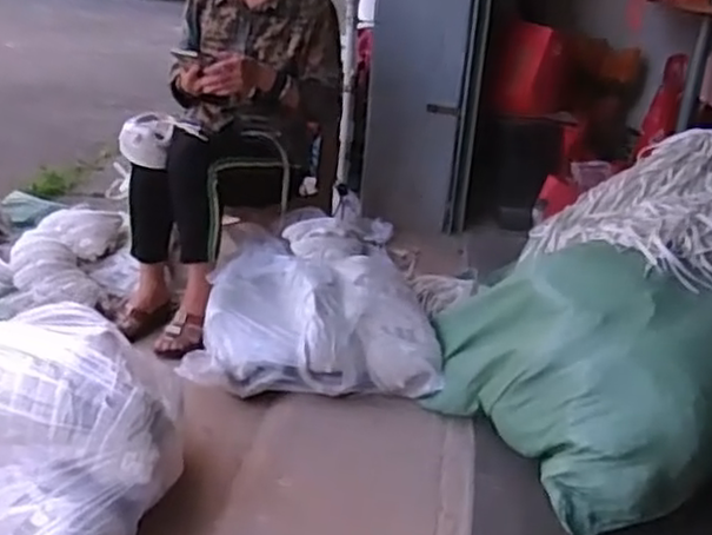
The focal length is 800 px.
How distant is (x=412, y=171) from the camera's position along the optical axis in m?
2.73

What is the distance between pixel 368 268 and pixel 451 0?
1.08m

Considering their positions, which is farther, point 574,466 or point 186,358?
point 186,358

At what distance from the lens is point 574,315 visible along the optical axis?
1.36 m

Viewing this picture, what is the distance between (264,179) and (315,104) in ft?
0.95

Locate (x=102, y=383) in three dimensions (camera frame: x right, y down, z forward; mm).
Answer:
(-397, 182, 1272)

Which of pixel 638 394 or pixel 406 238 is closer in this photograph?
pixel 638 394

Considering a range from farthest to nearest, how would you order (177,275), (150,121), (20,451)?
(177,275) > (150,121) > (20,451)

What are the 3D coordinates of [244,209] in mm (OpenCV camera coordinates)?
(-292, -152, 2105)

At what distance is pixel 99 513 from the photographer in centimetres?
119.7

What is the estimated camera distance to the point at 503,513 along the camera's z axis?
1.39m

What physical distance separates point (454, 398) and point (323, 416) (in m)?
0.28

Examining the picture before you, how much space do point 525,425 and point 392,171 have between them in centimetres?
146.9

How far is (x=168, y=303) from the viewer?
2.17 m

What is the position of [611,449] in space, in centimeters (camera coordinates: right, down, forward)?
(41.4, 29.5, 128.7)

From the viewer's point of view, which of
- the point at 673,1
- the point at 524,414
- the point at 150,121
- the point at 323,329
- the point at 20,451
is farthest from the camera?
the point at 673,1

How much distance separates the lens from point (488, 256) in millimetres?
2649

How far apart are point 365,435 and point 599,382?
516 millimetres

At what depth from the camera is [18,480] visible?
124.7 cm

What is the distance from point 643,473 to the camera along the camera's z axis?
128.1 cm

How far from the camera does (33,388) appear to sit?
1264mm

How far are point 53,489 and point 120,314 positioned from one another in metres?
0.87

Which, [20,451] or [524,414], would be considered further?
[524,414]
